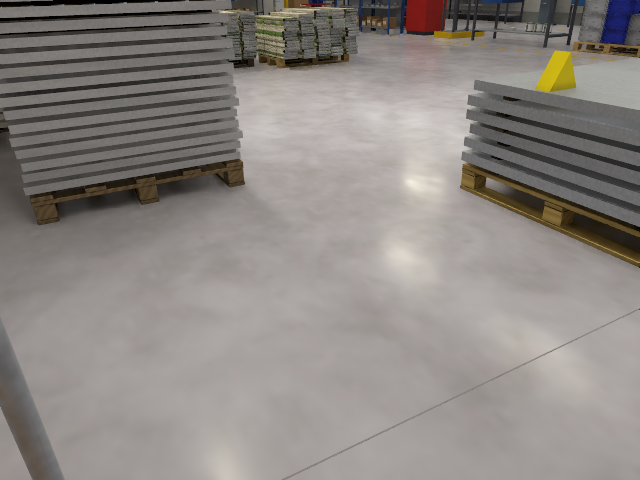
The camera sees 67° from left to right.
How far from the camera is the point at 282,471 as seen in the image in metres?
1.164

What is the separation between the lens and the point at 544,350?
5.009ft

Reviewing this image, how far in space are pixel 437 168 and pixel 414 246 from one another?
3.553ft

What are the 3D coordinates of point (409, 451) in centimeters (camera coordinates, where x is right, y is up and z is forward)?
(22.1, -52.3, 120.6)

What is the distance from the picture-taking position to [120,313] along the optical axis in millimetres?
1754

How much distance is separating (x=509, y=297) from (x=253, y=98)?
4070 millimetres

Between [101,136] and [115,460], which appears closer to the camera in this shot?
[115,460]

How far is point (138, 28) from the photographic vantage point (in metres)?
2.492

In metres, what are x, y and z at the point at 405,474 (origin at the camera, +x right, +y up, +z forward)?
(0.202, -0.553, 1.149)

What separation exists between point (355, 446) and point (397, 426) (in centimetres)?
12.9

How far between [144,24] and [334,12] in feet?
17.135

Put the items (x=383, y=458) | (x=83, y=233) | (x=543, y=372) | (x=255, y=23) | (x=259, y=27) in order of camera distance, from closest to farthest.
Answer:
1. (x=383, y=458)
2. (x=543, y=372)
3. (x=83, y=233)
4. (x=255, y=23)
5. (x=259, y=27)

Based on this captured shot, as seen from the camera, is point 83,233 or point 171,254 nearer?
point 171,254

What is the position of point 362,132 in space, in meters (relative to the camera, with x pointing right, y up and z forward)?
(0.338, 0.855, 3.878)

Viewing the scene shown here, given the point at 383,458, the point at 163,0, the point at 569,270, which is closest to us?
the point at 383,458

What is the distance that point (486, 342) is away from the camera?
156.7 cm

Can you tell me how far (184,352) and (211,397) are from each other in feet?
0.762

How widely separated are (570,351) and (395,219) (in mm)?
1079

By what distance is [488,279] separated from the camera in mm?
1902

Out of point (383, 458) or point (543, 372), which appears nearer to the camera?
point (383, 458)

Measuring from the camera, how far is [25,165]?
90.52 inches

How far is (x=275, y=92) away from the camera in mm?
5477

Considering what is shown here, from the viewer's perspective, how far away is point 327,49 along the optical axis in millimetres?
7073
